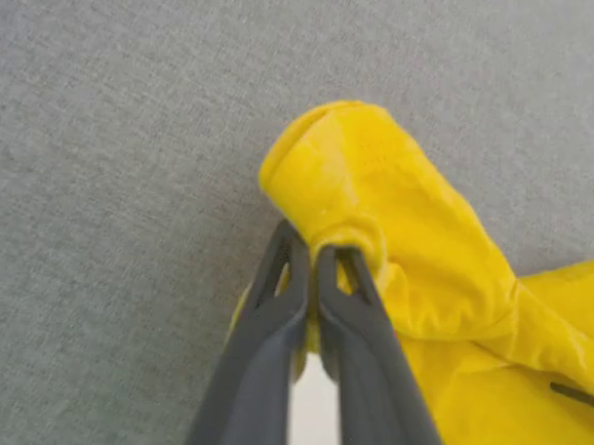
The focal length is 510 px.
Comparing the surface at (583, 237) with the surface at (493, 392), the object at greater depth is the surface at (583, 237).
The surface at (229, 112) has a depth from the camera of 18.6 cm.
Comparing the surface at (374, 92) and the surface at (213, 151), the smaller distance from the camera belongs to the surface at (213, 151).
From the look of it, the surface at (204, 183) is 17.5 cm from the camera.
The straight-line distance between the surface at (229, 112) and the surface at (374, 92) is 6.9 cm.
The surface at (79, 76) appears at a camera distance of 16.7 cm.
The straight-line distance between the surface at (493, 392) and the surface at (79, 76) is 19.4 cm.
The 3D distance between the surface at (213, 151) and the surface at (583, 237) comes to 18.6 cm.
